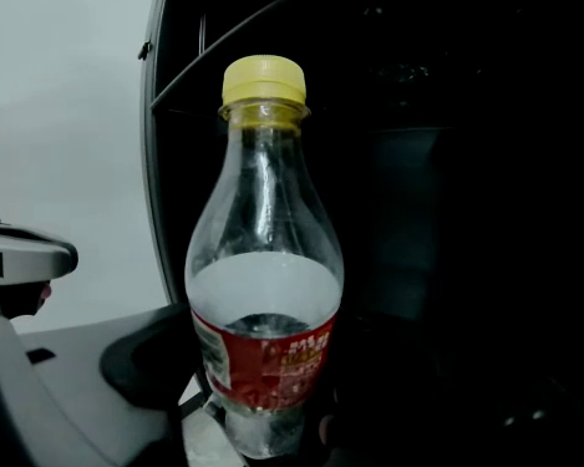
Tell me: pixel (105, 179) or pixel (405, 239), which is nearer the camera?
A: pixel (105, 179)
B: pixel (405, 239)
B: pixel (405, 239)
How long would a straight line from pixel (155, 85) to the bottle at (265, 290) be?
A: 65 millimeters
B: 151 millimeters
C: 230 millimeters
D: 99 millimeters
B: 151 millimeters
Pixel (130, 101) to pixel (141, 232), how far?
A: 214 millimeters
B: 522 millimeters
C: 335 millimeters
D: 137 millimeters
C: 335 millimeters
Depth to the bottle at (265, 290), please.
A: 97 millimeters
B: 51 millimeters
B: 51 millimeters
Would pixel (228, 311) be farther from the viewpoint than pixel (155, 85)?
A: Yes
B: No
B: No
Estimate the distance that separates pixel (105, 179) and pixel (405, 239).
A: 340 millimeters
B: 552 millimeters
B: 552 millimeters
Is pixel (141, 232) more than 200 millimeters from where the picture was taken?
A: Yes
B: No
A: Yes
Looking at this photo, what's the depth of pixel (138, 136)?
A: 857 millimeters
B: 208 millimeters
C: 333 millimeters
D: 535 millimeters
C: 333 millimeters
